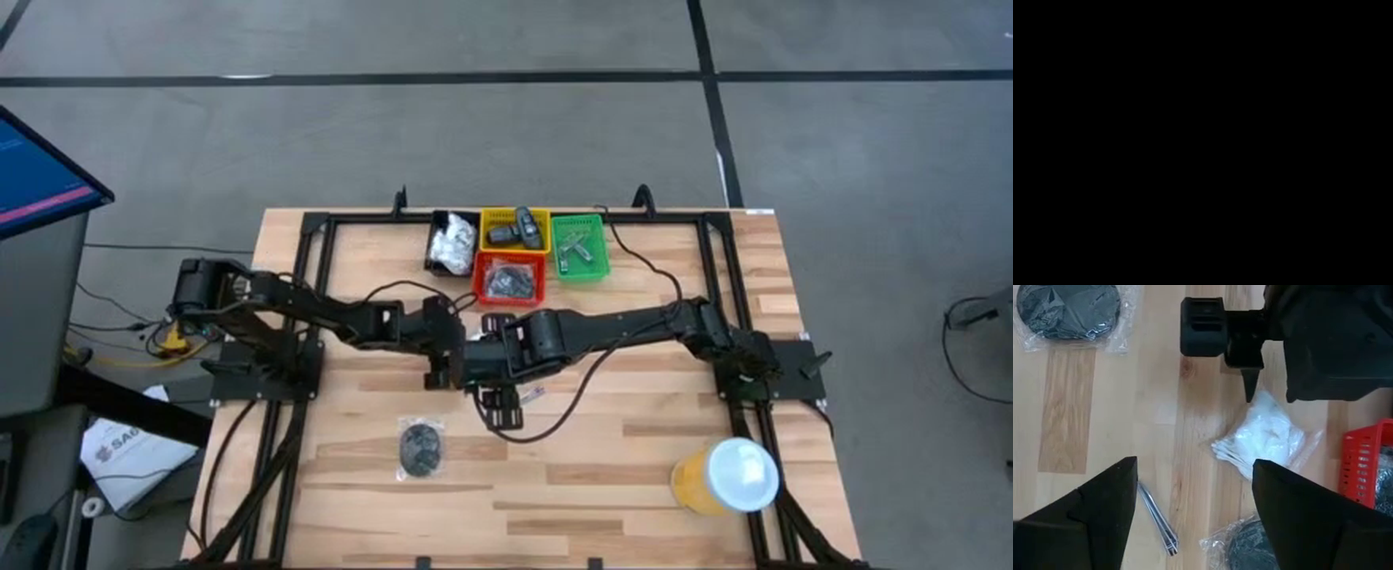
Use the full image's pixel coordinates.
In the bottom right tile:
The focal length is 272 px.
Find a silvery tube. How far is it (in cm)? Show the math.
Pixel: (1156, 515)
Opposite edges: (1144, 484), (1176, 553)
Span in pixels = √((1176 - 1144)² + (553 - 484)²) = 76 px
Real span ≈ 7.6 cm
Depth = focal length · real span / span in pixels = 272 · 7.6 / 76 = 27.2 cm
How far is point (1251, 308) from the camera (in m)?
0.30
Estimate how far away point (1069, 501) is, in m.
0.07
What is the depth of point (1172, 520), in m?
0.28
